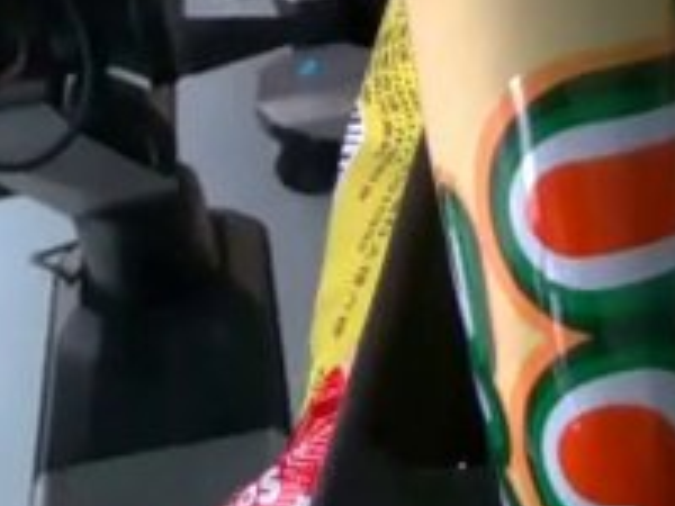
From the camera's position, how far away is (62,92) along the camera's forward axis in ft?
2.003

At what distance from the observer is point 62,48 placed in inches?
23.71

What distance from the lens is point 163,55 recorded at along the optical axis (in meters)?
0.602

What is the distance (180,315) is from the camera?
2.332 ft
